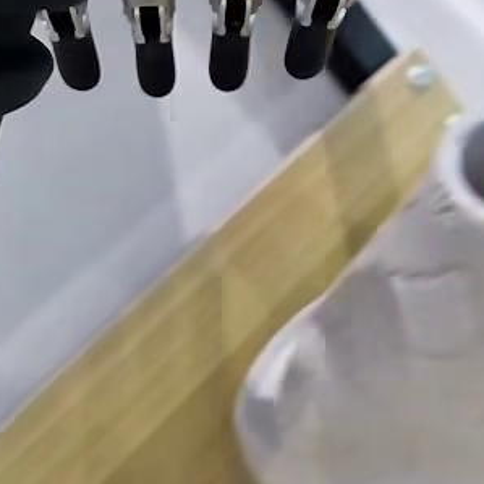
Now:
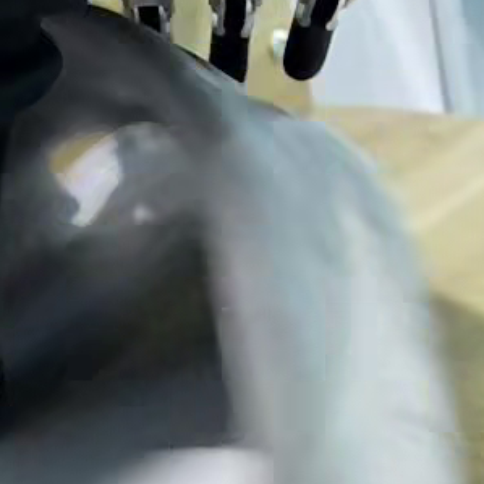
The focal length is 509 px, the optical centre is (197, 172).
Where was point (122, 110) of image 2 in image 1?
moved
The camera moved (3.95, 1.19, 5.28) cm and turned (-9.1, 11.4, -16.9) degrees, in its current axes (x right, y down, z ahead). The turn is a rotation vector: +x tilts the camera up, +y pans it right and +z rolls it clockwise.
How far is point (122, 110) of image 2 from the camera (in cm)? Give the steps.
Same point in image 1: it moved, so can't triangulate
Depth by eye ≈ 12.4 cm
